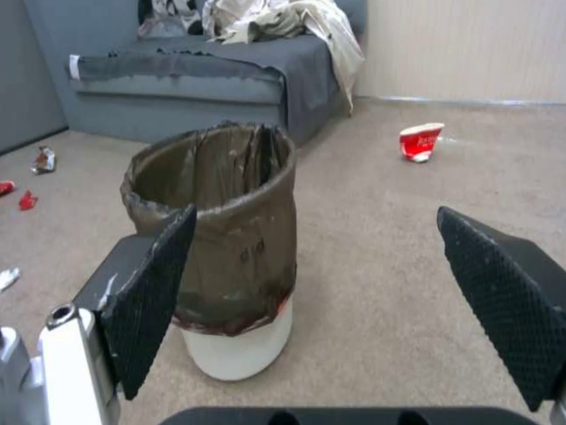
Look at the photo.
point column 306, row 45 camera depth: 106.1 cm.
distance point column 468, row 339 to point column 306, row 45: 87.5 cm.
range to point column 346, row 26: 124.6 cm.
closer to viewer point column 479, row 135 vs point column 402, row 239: Point column 402, row 239.
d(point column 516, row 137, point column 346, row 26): 71.9 cm.
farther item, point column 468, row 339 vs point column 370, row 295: Point column 370, row 295.
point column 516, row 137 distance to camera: 104.0 cm.
